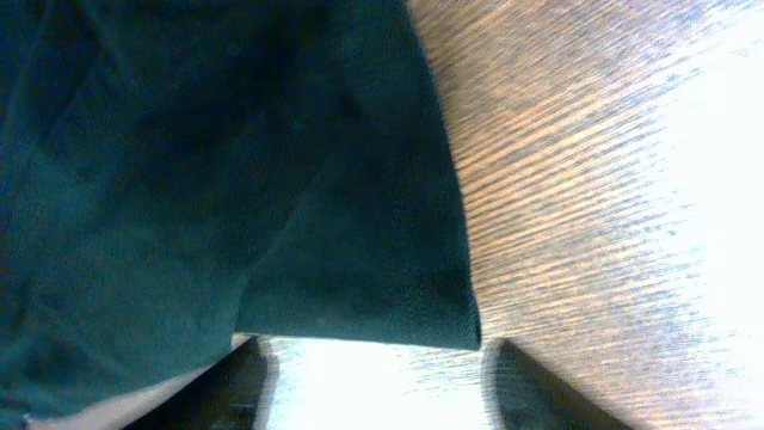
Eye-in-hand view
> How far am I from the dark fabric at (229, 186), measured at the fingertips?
The gap is 7.7 centimetres.
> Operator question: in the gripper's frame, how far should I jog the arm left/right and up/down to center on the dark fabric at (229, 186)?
It's 5.1 centimetres to the left and 2.4 centimetres up in the gripper's frame.
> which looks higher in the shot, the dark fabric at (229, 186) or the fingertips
The dark fabric at (229, 186) is higher in the shot.
